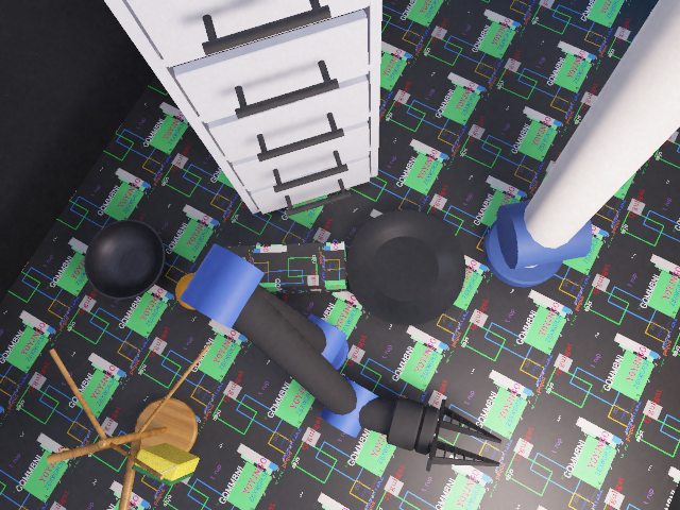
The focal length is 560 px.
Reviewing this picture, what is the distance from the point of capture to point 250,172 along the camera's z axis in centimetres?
82.5

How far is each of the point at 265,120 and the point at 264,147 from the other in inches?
1.46

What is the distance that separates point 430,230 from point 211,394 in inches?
18.68

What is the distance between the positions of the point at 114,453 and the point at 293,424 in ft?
1.010

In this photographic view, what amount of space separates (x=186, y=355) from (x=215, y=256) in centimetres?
42.5

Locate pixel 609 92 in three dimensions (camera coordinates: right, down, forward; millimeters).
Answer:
(247, -148, 510)

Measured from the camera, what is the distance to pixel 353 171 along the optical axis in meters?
0.942

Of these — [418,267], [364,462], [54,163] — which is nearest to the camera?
[364,462]

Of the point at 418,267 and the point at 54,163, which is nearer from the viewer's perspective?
the point at 418,267

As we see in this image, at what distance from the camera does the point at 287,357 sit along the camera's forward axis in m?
0.706

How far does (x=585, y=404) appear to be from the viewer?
0.915 meters

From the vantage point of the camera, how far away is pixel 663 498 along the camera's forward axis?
0.876 meters

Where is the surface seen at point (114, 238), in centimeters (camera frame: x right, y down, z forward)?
(-40.8, -3.0, 100.7)

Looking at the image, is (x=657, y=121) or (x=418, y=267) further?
(x=418, y=267)

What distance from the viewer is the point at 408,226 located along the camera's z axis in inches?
38.99

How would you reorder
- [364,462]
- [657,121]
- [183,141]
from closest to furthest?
[657,121] < [364,462] < [183,141]

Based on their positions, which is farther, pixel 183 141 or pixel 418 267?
pixel 183 141

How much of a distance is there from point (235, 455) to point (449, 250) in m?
0.503

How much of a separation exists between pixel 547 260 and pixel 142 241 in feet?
2.282

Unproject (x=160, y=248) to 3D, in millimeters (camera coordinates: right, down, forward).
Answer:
(-319, -12, 993)

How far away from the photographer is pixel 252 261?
92.7cm

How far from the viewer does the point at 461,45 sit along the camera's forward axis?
1.078 metres

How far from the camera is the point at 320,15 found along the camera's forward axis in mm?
484
